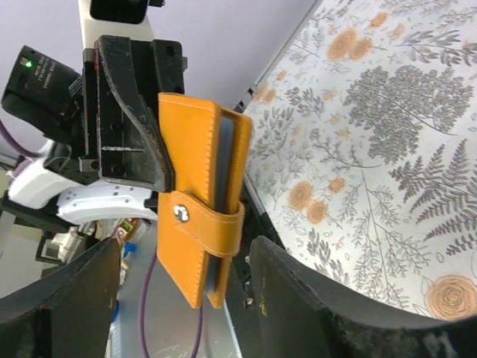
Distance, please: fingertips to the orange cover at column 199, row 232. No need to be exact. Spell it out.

Twenty-eight millimetres.

